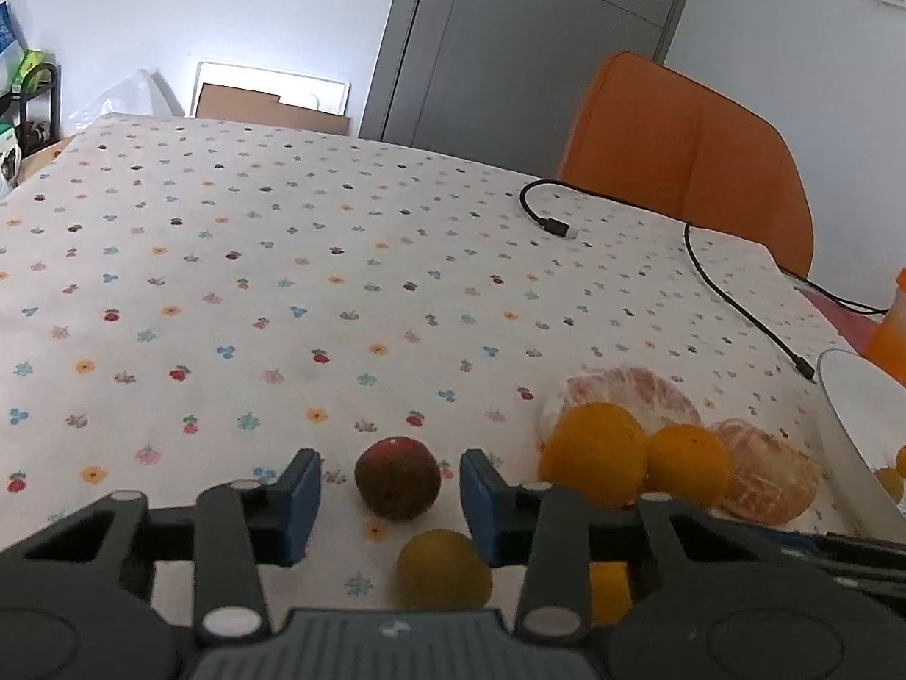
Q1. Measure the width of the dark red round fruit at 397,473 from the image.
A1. Somewhere near 1.0 in.

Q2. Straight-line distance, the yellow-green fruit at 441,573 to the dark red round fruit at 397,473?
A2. 1.4 in

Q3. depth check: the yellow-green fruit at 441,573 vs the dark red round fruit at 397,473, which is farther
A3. The dark red round fruit, it's more distant.

